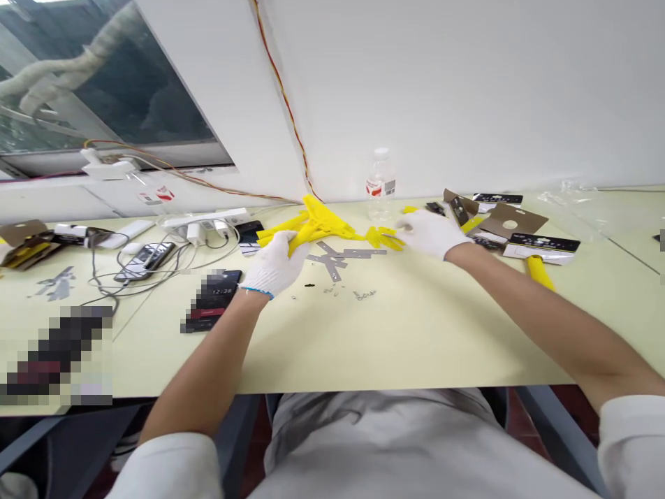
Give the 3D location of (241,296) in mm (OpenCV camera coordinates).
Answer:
(-124, 86, 316)

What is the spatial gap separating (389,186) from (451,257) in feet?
0.91

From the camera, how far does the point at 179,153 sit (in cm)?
68.7

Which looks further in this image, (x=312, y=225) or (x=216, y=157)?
(x=216, y=157)

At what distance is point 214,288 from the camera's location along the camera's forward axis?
1.524 ft

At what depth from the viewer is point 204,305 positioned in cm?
46.0

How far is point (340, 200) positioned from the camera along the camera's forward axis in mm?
700

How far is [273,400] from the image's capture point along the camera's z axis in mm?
479

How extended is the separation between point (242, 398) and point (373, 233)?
1.640 ft

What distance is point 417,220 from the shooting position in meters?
0.38

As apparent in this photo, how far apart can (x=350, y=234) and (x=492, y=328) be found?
0.37 m

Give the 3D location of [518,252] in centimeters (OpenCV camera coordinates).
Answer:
(39.4, 0.7, 44.0)

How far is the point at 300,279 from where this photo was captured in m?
0.48

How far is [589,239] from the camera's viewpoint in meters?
0.46

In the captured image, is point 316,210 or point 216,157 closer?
point 316,210

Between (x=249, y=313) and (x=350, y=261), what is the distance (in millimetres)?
253

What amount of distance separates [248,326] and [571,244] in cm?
61.5

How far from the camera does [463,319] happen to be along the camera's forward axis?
1.123 ft

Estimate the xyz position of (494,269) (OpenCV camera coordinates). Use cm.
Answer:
(22.2, 3.5, 28.6)

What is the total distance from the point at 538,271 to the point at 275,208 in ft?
2.26
